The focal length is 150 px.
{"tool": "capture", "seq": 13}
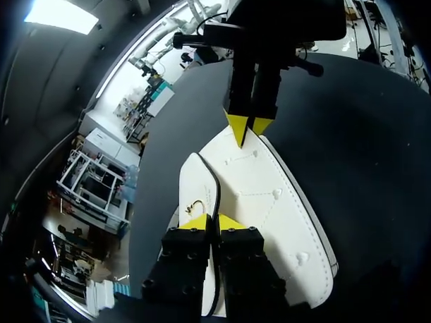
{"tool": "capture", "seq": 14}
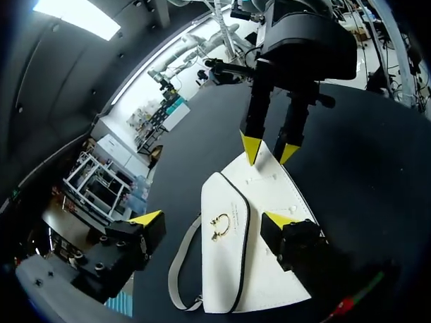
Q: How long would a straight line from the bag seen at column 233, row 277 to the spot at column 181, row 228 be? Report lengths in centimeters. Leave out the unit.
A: 22.5
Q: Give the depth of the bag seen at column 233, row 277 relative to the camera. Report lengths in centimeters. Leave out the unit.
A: 10.8
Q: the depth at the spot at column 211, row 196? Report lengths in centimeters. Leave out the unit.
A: 22.0
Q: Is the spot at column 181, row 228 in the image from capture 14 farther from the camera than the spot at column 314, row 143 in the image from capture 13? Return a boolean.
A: true
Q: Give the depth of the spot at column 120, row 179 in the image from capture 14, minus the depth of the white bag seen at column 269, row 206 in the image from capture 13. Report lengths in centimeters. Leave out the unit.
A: 321.8
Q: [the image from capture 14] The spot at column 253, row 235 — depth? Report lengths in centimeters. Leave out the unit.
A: 13.1
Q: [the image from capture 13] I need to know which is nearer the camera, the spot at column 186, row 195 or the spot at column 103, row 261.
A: spot at column 186, row 195
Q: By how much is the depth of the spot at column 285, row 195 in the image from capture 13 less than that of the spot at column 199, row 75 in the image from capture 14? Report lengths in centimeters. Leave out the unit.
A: 454.3
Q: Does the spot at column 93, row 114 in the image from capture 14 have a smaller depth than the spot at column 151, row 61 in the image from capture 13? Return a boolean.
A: false
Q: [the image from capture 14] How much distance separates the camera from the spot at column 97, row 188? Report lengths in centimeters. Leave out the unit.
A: 272.8
